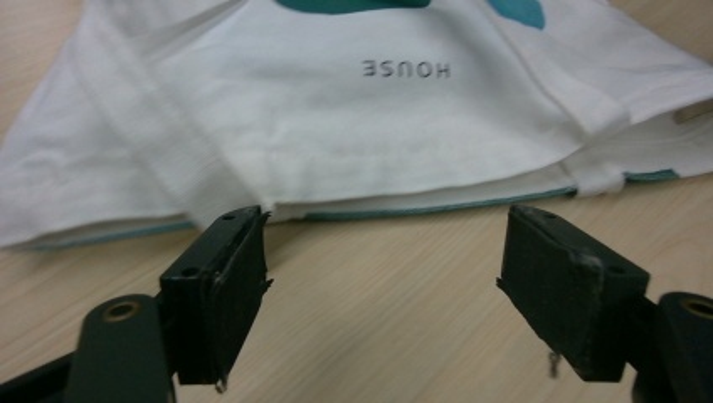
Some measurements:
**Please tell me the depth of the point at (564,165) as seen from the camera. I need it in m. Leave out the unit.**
0.209

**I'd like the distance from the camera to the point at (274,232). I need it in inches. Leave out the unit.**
7.2

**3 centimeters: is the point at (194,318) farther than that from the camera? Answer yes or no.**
yes

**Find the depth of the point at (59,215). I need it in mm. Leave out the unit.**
177

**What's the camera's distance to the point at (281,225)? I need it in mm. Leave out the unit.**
186

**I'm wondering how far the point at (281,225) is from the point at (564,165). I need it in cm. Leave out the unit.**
16.3

